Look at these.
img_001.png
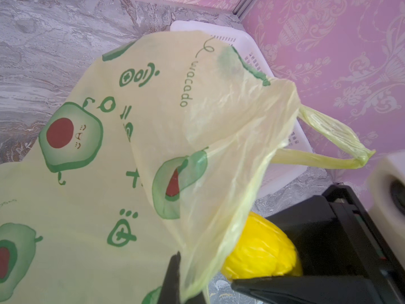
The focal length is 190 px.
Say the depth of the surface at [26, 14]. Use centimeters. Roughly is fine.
31 centimetres.
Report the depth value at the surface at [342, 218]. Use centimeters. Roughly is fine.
15 centimetres.
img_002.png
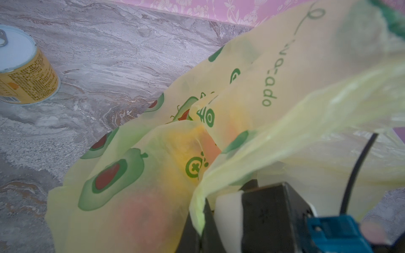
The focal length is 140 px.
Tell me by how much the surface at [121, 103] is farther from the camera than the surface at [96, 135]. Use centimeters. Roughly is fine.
3 centimetres.
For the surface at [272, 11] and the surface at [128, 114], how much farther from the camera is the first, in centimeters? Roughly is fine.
31 centimetres.
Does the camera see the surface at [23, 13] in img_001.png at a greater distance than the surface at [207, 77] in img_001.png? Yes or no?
Yes.
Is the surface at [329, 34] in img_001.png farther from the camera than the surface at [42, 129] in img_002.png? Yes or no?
Yes.
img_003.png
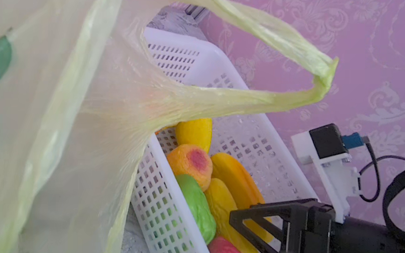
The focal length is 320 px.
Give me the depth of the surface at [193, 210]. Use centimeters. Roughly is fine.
36 centimetres.
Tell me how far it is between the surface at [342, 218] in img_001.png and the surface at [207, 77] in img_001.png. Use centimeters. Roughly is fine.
14 centimetres.
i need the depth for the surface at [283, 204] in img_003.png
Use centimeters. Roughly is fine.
37 centimetres.
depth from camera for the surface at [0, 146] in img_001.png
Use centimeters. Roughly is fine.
23 centimetres.
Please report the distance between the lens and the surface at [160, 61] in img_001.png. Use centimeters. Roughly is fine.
15 centimetres.
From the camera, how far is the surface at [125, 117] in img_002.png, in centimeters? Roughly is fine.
24 centimetres.
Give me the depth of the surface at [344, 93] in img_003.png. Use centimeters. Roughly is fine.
76 centimetres.
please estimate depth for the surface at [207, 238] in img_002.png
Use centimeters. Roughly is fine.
6 centimetres.
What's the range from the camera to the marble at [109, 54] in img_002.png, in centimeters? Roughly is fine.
29 centimetres.
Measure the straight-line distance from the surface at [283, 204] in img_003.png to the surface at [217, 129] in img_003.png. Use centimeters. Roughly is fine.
20 centimetres.
